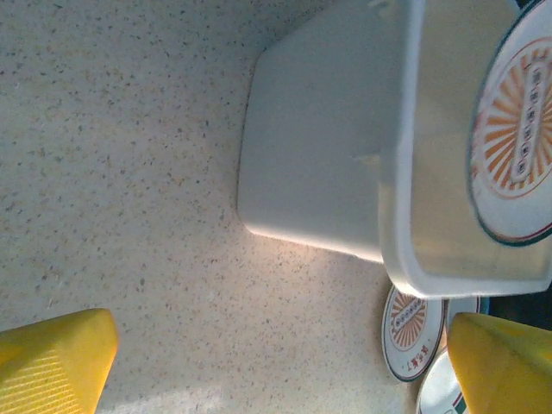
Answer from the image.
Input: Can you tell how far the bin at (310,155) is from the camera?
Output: 9.4 in
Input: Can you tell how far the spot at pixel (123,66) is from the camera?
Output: 9.7 in
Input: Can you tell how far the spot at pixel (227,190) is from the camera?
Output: 12.0 in
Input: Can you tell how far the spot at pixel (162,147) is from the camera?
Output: 10.5 in
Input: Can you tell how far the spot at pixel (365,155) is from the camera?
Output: 7.6 in
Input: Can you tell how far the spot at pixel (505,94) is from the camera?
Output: 8.6 in
